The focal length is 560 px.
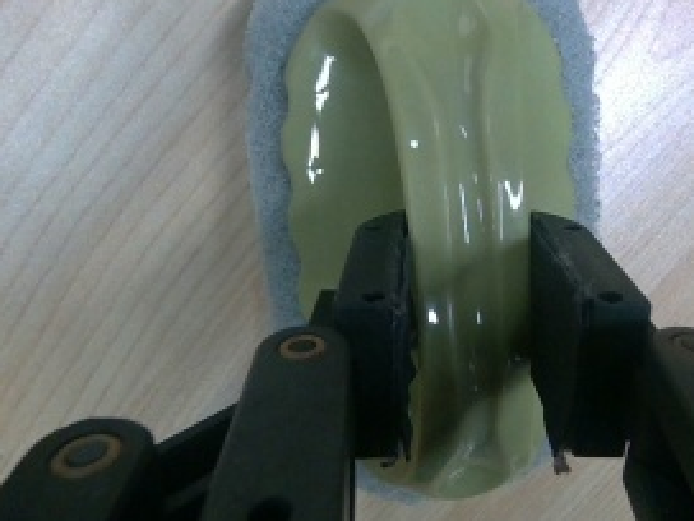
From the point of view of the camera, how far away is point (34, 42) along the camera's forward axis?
0.14 m

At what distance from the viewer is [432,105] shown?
8.8cm

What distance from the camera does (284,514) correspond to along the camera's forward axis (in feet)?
0.17

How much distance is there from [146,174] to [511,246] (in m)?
0.10

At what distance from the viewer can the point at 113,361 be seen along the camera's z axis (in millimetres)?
155

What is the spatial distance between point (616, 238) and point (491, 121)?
0.261 ft

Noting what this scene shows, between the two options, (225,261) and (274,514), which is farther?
(225,261)

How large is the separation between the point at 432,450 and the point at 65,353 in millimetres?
105

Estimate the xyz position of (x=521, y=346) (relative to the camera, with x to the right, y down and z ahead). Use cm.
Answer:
(3.1, 1.5, 9.4)

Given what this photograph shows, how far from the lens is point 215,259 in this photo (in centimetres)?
14.9

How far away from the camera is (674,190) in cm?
14.4

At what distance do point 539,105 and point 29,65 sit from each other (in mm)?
118

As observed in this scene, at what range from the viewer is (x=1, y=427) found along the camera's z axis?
159 millimetres

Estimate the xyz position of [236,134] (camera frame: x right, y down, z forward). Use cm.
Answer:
(-2.7, -3.2, 14.2)

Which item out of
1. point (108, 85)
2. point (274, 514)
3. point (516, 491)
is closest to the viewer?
point (274, 514)

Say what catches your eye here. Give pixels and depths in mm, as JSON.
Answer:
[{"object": "glossy olive-green arched handle", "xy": [437, 103], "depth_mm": 88}]

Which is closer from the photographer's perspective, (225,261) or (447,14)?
(447,14)

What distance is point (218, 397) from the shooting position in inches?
6.20
